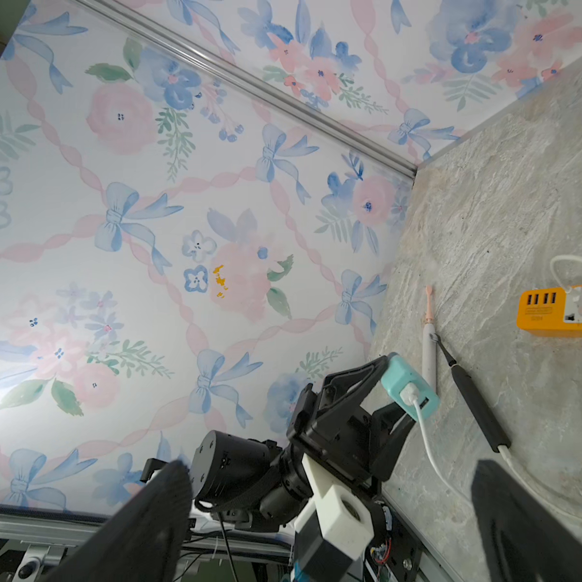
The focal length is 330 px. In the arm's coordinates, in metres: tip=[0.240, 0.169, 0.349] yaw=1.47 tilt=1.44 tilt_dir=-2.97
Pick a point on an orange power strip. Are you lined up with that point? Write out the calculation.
Orange power strip: at (548, 312)
Spot straight below the gripper: right of the picture
Gap right in the picture ≈ -0.053 m
Gap up in the picture ≈ 0.233 m
Picture right, in the arm's axes = (cos(yaw), sin(yaw)) = (cos(1.47), sin(1.47)) = (0.101, 0.995)
Picture up, in the arm's axes = (-sin(yaw), cos(yaw)) = (-0.995, 0.101)
Move = gap right * picture right + gap up * picture up = -0.053 * (0.101, 0.995) + 0.233 * (-0.995, 0.101) = (-0.237, -0.029) m
Target = tip + move = (0.240, 0.169) + (-0.237, -0.029) = (0.003, 0.140) m
Distance to move = sqrt((-0.237)^2 + (-0.029)^2) = 0.239 m
Lined up (within 0.02 m)? 0.239 >= 0.02, so no
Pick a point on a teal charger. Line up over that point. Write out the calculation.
Teal charger: at (399, 374)
Spot straight below the gripper: right of the picture
Gap right in the picture ≈ -0.085 m
Gap up in the picture ≈ 0.109 m
Picture right, in the arm's axes = (cos(yaw), sin(yaw)) = (cos(1.47), sin(1.47)) = (0.101, 0.995)
Picture up, in the arm's axes = (-sin(yaw), cos(yaw)) = (-0.995, 0.101)
Move = gap right * picture right + gap up * picture up = -0.085 * (0.101, 0.995) + 0.109 * (-0.995, 0.101) = (-0.117, -0.074) m
Target = tip + move = (0.240, 0.169) + (-0.117, -0.074) = (0.123, 0.095) m
Distance to move = sqrt((-0.117)^2 + (-0.074)^2) = 0.138 m
Lined up before moving (within 0.02 m)? 0.138 >= 0.02, so no
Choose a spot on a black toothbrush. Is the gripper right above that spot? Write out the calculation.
Black toothbrush: at (490, 427)
Spot straight below the gripper: right of the picture
Gap right in the picture ≈ -0.191 m
Gap up in the picture ≈ 0.161 m
Picture right, in the arm's axes = (cos(yaw), sin(yaw)) = (cos(1.47), sin(1.47)) = (0.101, 0.995)
Picture up, in the arm's axes = (-sin(yaw), cos(yaw)) = (-0.995, 0.101)
Move = gap right * picture right + gap up * picture up = -0.191 * (0.101, 0.995) + 0.161 * (-0.995, 0.101) = (-0.179, -0.174) m
Target = tip + move = (0.240, 0.169) + (-0.179, -0.174) = (0.061, -0.005) m
Distance to move = sqrt((-0.179)^2 + (-0.174)^2) = 0.250 m
Lined up (within 0.02 m)? 0.250 >= 0.02, so no
